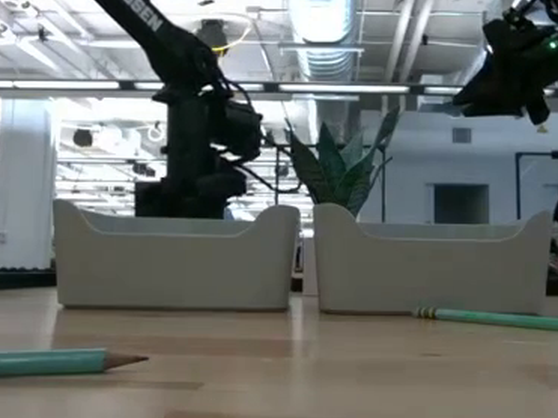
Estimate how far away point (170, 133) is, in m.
0.640
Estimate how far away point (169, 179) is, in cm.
63.6
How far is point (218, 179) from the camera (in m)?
0.581
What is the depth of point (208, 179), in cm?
57.6
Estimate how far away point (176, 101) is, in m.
0.638
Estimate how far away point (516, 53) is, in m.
0.551
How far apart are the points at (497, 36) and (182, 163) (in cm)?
41.1
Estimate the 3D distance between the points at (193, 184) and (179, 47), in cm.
18.1
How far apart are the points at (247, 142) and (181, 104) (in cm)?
11.2
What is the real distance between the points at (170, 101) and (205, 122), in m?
0.051
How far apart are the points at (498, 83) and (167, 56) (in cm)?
41.4
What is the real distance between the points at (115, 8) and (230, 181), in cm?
25.1
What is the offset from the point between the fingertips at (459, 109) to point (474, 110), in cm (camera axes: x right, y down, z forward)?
2.3, 0.0, 0.9
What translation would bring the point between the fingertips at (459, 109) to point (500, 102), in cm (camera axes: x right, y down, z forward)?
5.4, -0.7, -0.5
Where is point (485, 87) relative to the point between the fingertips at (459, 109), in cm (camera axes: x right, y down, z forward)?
1.8, -1.4, -5.6
